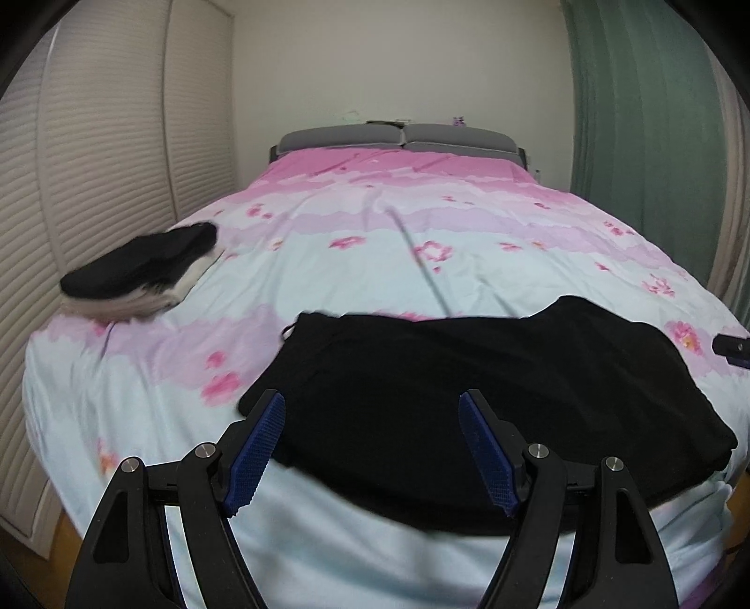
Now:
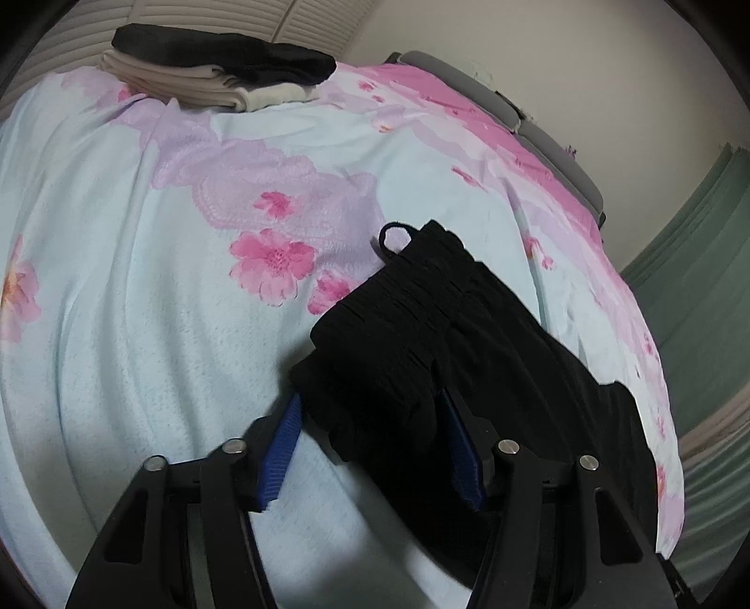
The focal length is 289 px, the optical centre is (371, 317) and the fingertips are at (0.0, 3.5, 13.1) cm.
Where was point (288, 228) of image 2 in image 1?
[224, 369]
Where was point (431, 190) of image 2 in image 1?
[315, 278]
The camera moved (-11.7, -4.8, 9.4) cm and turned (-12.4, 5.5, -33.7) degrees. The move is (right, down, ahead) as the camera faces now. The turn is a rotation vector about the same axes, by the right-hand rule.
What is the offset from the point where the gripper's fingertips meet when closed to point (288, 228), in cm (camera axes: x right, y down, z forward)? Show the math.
Same point in image 1: (224, 369)
Lens distortion: too large to triangulate
Depth ≈ 15.6 cm
Right of the camera ≈ -4.8 cm
Down from the camera ≈ -5.2 cm
From the fingertips = (right, down, depth) - fingertips = (-4.8, -5.2, 15.6) - (0.0, 3.5, 13.1) = (-4.8, -8.7, 2.5) cm
Between the fingers? no
